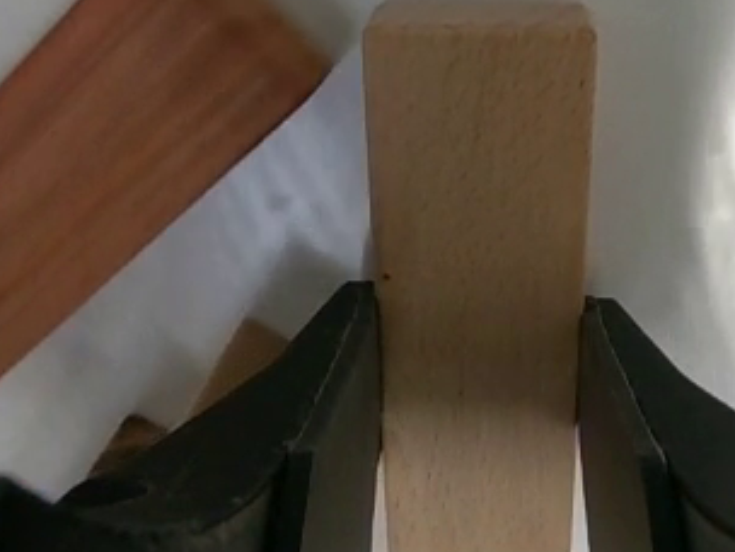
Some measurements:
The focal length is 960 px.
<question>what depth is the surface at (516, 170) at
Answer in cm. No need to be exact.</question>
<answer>Estimated at 12 centimeters.</answer>
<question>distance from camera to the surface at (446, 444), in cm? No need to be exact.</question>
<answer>It's about 14 centimeters away.</answer>
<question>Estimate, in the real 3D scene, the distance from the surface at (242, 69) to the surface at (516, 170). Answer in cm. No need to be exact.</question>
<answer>Best guess: 4 centimeters.</answer>
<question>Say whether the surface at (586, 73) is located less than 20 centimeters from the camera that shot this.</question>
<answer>yes</answer>
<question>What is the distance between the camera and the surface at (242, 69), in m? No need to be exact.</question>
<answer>About 0.13 meters from the camera.</answer>
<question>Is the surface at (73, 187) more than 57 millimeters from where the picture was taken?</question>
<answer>yes</answer>
